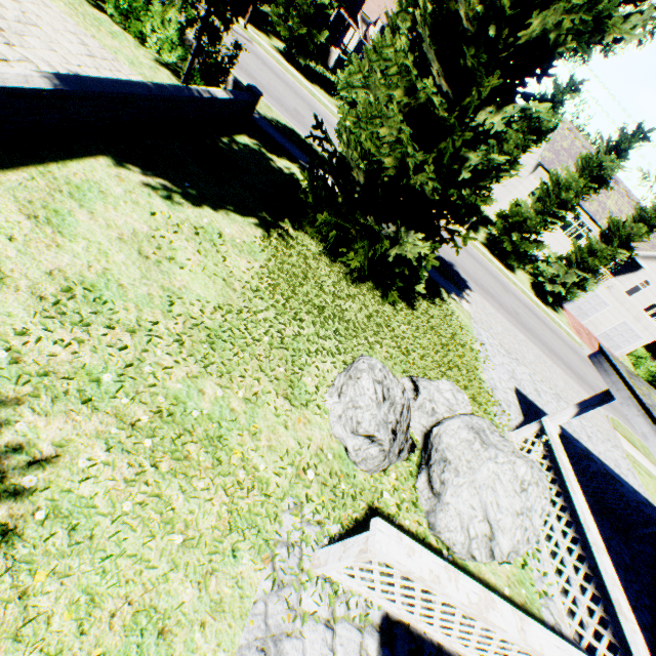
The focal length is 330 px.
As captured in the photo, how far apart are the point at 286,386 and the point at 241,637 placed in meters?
2.79

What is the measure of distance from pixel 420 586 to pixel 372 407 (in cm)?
222

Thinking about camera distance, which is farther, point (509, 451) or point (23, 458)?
point (509, 451)

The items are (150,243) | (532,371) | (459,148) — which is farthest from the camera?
(532,371)

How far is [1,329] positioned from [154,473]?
206cm

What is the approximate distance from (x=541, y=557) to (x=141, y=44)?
16255 millimetres

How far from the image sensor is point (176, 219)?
229 inches

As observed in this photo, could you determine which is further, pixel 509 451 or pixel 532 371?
pixel 532 371

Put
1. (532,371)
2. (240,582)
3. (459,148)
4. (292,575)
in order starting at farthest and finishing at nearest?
(532,371) → (459,148) → (292,575) → (240,582)

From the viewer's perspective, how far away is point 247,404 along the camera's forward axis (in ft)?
14.5

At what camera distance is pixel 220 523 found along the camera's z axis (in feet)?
11.0

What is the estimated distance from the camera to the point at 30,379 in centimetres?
309

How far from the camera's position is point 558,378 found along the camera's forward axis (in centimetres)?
1550

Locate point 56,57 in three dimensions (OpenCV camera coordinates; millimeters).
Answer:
(-5428, -5407, 6566)

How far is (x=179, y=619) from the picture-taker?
9.03 feet

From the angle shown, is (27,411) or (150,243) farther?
(150,243)

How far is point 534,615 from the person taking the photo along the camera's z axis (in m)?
5.29

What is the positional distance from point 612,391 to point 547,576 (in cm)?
377

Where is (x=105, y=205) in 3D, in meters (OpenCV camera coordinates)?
(-3.40, -1.87, 5.00)

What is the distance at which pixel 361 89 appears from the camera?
6684 mm

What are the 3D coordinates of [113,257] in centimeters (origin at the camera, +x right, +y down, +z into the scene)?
(-296, -97, 452)

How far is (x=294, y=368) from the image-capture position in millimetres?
5363

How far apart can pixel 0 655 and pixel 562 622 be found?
751 centimetres
